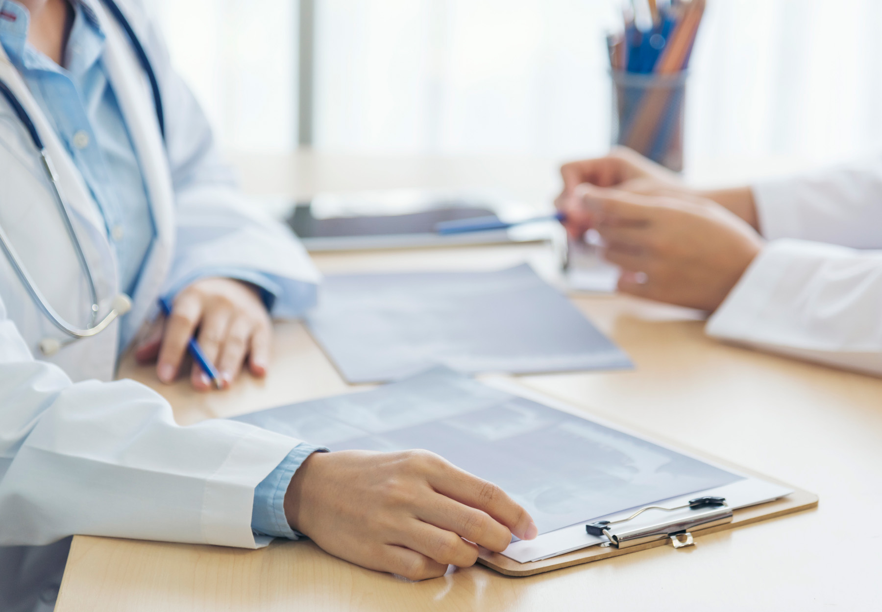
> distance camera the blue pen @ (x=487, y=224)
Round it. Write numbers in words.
One hundred twenty-seven centimetres
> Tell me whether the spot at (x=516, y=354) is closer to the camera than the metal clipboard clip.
No
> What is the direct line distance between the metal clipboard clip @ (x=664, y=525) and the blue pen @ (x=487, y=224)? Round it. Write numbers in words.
Fifty-six centimetres
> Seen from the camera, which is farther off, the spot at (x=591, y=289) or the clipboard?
The spot at (x=591, y=289)
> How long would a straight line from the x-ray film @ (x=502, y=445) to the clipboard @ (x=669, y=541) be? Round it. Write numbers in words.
Thirteen centimetres
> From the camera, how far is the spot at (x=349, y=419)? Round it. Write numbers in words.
Eighty-eight centimetres
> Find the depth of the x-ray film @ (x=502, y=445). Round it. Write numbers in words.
Eighty-five centimetres
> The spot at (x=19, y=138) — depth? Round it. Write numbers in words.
Ninety-three centimetres
